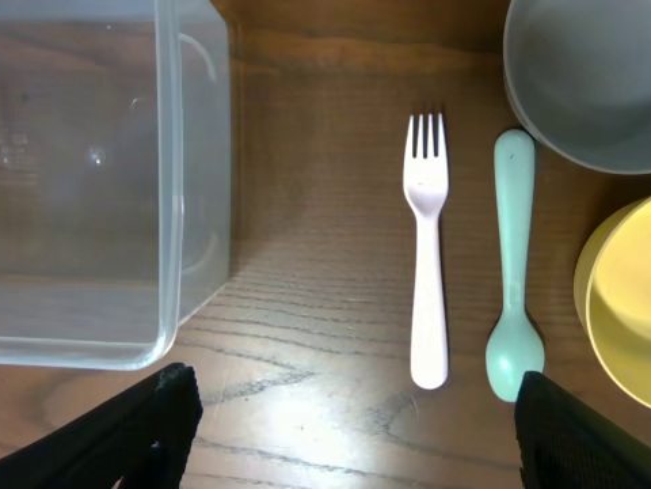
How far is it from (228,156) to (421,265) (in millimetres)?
132

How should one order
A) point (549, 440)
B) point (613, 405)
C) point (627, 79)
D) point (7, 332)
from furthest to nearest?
point (7, 332), point (613, 405), point (627, 79), point (549, 440)

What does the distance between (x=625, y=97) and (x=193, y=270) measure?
0.866 feet

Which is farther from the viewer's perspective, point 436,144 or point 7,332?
point 7,332

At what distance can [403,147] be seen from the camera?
253 millimetres

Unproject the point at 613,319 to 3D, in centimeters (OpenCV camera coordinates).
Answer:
(16.8, 4.4, 24.5)

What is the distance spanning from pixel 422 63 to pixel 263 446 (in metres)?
0.257

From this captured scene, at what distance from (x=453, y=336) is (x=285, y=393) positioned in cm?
11.2

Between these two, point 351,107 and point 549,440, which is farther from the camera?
point 351,107

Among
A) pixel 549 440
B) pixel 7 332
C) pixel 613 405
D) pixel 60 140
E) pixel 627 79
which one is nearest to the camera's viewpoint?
pixel 549 440

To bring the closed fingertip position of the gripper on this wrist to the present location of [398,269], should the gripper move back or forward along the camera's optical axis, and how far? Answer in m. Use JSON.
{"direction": "forward", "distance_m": 0.168}

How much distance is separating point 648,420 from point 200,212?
294 mm

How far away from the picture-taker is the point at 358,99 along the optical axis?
0.832ft

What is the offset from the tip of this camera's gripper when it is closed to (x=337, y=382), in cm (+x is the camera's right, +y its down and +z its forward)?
(0.2, 5.2, 18.2)

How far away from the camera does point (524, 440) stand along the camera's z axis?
0.089m

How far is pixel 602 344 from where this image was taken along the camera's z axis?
0.740 ft

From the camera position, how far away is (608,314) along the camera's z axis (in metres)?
0.245

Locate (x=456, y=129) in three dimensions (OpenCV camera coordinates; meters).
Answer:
(0.075, -0.066, 0.248)

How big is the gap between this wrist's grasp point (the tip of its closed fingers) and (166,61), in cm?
14.4

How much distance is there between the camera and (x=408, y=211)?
0.257 m

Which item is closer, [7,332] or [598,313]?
[598,313]

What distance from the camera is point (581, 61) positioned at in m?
0.232

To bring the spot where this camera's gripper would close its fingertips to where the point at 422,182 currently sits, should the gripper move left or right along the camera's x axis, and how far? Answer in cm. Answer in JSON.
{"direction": "right", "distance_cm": 5.0}

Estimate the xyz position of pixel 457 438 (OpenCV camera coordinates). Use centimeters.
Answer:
(8.3, 12.1, 27.1)

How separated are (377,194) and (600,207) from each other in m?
0.127

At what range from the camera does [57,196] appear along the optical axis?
28.7cm

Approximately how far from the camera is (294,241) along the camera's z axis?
27.0 cm
